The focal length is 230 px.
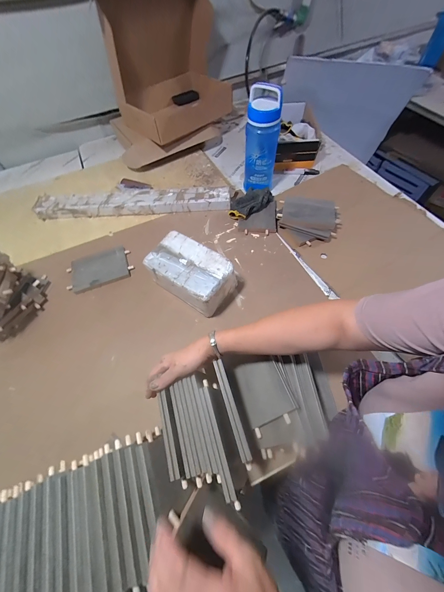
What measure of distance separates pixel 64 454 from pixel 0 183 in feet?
3.913

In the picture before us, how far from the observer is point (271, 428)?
1.275ft

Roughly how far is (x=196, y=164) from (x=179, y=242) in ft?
1.729

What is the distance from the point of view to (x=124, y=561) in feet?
0.974

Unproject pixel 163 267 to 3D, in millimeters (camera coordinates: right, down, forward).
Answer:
(-139, -66, 531)

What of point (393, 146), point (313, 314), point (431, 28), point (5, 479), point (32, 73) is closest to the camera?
point (313, 314)

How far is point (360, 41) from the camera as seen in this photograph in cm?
129.6

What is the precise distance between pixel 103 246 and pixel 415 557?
814mm

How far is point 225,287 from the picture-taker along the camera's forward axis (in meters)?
0.520

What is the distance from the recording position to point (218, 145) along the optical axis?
101.2 cm

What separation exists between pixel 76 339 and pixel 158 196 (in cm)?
50.6

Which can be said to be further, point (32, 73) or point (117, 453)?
point (32, 73)

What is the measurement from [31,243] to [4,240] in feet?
0.335

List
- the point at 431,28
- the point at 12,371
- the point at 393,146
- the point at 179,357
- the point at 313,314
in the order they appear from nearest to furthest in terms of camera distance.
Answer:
the point at 313,314
the point at 179,357
the point at 12,371
the point at 393,146
the point at 431,28

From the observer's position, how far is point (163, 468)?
357mm

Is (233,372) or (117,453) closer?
(117,453)

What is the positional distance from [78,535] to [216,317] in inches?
16.47

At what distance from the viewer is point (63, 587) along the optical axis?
0.945 ft

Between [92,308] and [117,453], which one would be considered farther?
[92,308]

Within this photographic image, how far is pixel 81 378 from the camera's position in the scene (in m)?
0.521

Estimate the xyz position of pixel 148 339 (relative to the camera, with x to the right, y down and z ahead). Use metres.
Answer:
(-0.183, 0.108, 0.565)

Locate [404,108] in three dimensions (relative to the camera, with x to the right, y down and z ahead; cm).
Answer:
(94.3, -96.8, 116.8)

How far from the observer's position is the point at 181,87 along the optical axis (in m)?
0.980
